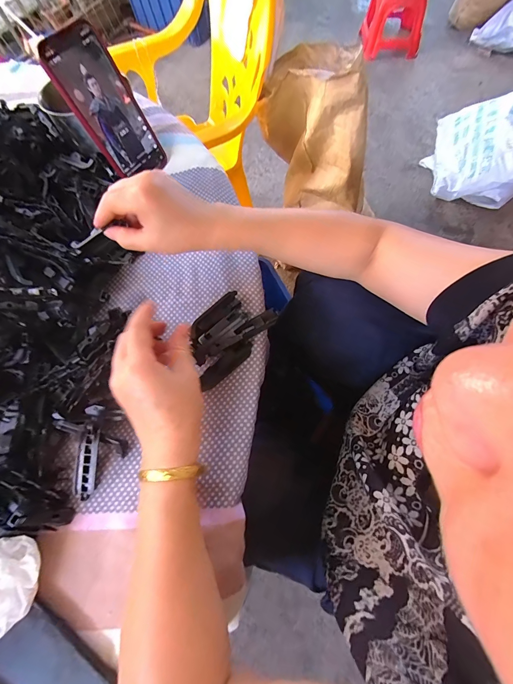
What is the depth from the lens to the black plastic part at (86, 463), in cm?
28.9
